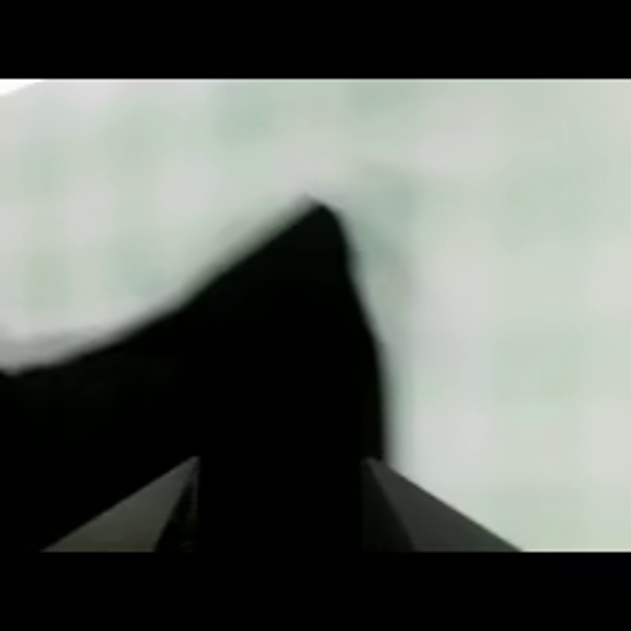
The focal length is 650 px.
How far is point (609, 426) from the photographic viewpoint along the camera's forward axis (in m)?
0.285

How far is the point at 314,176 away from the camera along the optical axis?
0.339 metres

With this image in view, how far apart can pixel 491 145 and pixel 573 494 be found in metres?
0.164

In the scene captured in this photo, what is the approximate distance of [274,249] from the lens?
1.138 ft

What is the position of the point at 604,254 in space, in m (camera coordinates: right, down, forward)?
(0.141, -0.041, 0.277)

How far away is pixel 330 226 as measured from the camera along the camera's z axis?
335mm

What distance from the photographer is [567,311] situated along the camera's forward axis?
0.942ft

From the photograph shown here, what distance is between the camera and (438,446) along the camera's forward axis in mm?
322

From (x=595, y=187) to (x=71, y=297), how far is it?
316 millimetres

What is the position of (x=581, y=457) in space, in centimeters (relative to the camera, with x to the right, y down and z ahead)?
(13.9, 4.8, 29.2)

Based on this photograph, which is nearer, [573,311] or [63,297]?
[573,311]

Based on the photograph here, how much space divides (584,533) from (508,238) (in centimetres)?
13.9

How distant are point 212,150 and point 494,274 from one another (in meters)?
0.172

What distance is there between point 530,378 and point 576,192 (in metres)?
0.084

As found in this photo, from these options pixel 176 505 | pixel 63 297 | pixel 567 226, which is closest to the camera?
pixel 176 505

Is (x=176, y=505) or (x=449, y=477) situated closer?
(x=176, y=505)

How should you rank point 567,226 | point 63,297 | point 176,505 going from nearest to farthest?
point 176,505, point 567,226, point 63,297

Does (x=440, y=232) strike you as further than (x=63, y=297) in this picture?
No

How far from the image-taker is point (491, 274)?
0.300 meters

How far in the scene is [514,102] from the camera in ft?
0.944

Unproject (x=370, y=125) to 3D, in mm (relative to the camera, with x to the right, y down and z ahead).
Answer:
(48, -112, 320)

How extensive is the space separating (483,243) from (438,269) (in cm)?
2.4

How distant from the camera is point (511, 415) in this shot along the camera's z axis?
0.304 m
